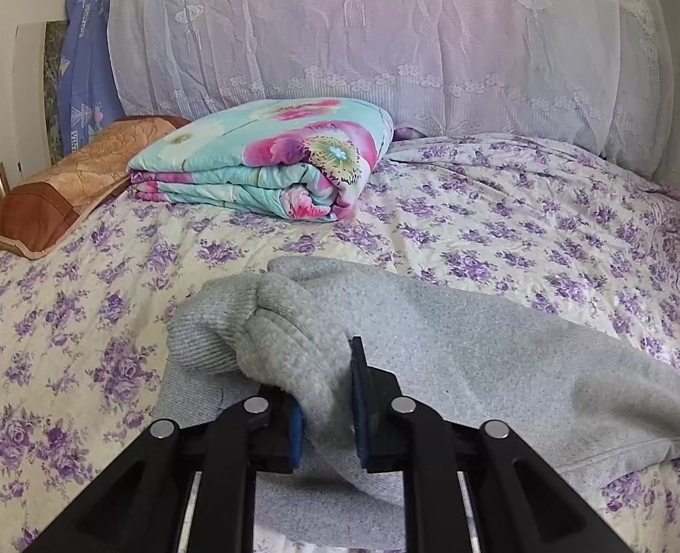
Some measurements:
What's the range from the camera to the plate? Not visible
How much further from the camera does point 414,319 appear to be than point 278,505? Approx. 107 millimetres
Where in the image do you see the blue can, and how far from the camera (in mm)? Not visible
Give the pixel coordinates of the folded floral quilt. 272,159
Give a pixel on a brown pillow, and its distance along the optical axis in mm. 79,184, 399 millimetres
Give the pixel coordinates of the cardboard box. No cardboard box in view
